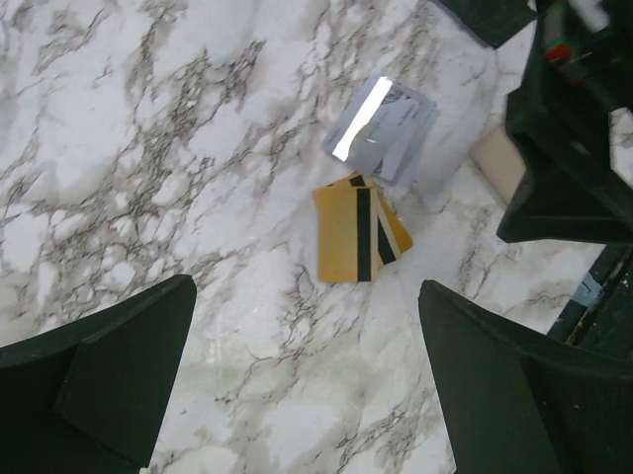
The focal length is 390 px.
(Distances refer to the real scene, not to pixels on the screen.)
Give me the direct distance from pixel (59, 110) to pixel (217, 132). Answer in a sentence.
A string stretched from pixel (59, 110) to pixel (217, 132) would measure 15.1 cm.
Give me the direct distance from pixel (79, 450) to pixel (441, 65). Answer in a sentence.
A string stretched from pixel (79, 450) to pixel (441, 65) would measure 39.2 cm.
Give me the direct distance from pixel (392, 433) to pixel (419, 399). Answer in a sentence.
A string stretched from pixel (392, 433) to pixel (419, 399) would measure 4.0 cm.
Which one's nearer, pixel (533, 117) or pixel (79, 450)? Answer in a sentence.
When pixel (533, 117) and pixel (79, 450) are compared by distance to the camera, the closer is pixel (79, 450).
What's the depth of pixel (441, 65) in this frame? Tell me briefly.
The distance from the camera to pixel (441, 65) is 36.5 cm.
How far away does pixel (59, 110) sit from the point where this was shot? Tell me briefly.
Pixel (59, 110) appears at a camera distance of 36.2 cm.
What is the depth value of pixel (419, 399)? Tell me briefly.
The camera's distance to pixel (419, 399) comes out to 35.7 cm.
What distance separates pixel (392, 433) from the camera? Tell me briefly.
Along the camera's viewing axis, pixel (392, 433) is 35.6 cm out.
